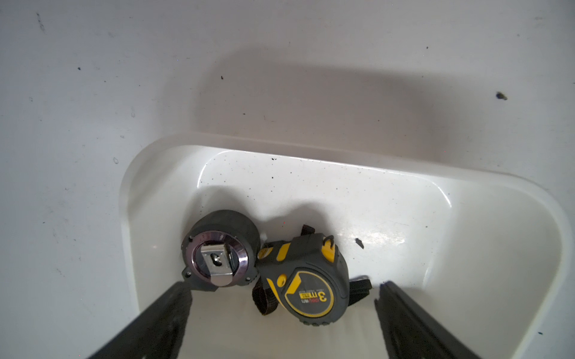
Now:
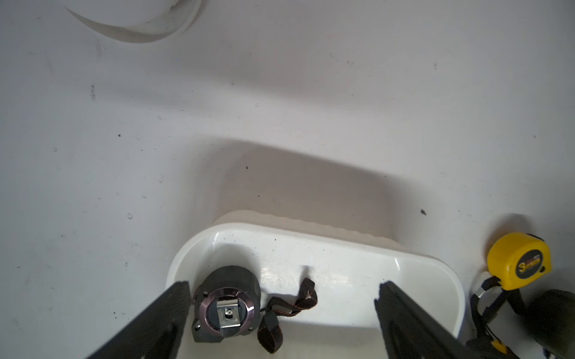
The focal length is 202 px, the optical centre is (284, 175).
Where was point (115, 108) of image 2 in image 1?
[68, 34]
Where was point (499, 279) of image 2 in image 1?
out of view
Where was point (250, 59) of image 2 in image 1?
out of view
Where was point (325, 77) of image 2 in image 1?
out of view
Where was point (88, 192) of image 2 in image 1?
[70, 138]
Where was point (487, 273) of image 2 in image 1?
out of view
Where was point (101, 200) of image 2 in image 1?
[83, 145]
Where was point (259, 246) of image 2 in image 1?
[253, 187]
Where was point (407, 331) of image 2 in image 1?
on the gripper
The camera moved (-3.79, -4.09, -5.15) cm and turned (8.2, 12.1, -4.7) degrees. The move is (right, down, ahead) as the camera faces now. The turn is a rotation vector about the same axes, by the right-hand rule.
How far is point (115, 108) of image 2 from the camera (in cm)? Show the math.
In image 1: (68, 34)
Lens distortion: small, but non-square pixels can throw off triangulation
Depth by eye ≈ 18.6 cm
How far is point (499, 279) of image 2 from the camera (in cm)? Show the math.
In image 1: out of view, so can't triangulate
Depth by eye ≈ 23.8 cm
